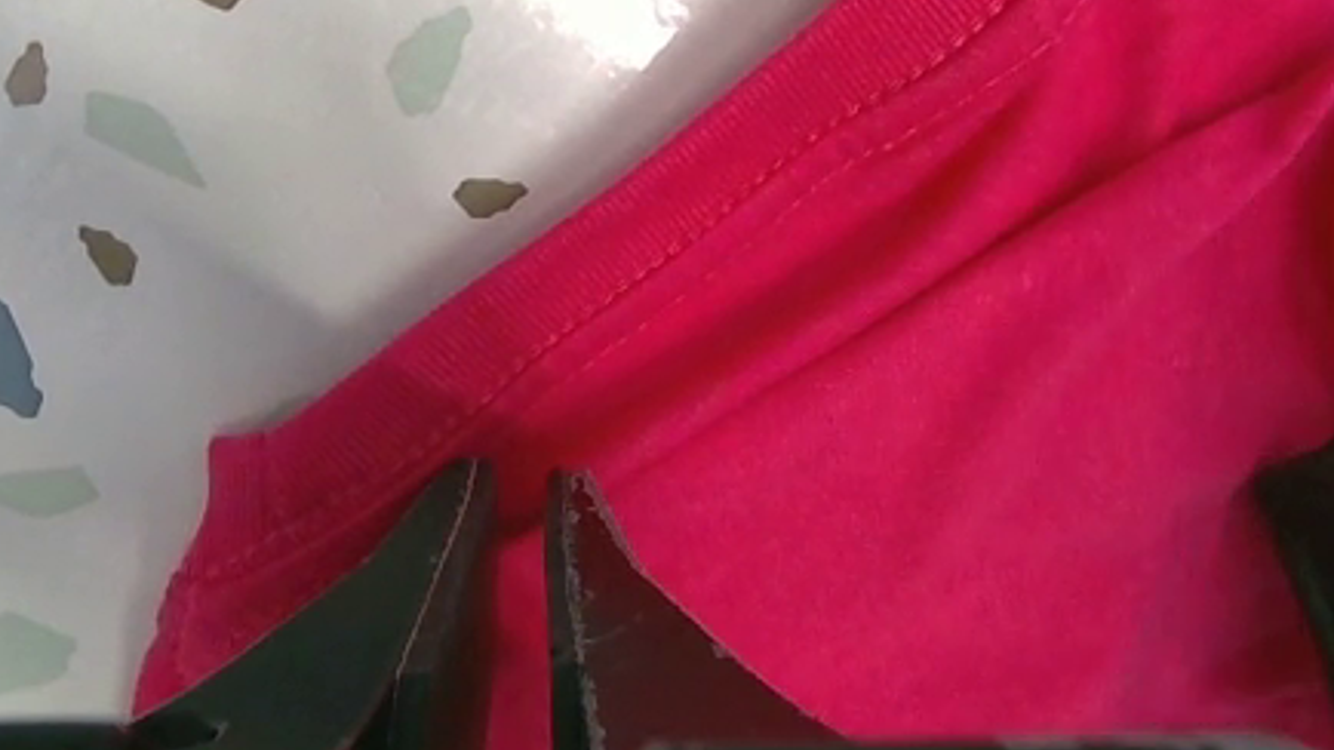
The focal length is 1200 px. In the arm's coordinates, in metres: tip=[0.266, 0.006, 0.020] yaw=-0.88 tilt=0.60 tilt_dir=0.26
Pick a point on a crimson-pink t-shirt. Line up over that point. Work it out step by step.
Crimson-pink t-shirt: at (1141, 189)
Where the gripper would land: (516, 481)
Gap right in the picture ~ 0.088 m
Gap up in the picture ~ 0.033 m
Picture right, in the arm's axes = (cos(yaw), sin(yaw)) = (cos(-0.88), sin(-0.88)) = (0.637, -0.771)
Picture up, in the arm's axes = (-sin(yaw), cos(yaw)) = (0.771, 0.637)
Move = gap right * picture right + gap up * picture up = 0.088 * (0.637, -0.771) + 0.033 * (0.771, 0.637) = (0.081, -0.047) m
New position = tip + move = (0.266, 0.006) + (0.081, -0.047) = (0.347, -0.041) m
Length of the move = sqrt(0.081**2 + (-0.047)**2) = 0.094 m
Lined up before the move (within 0.02 m)? 0.094 >= 0.02, so no
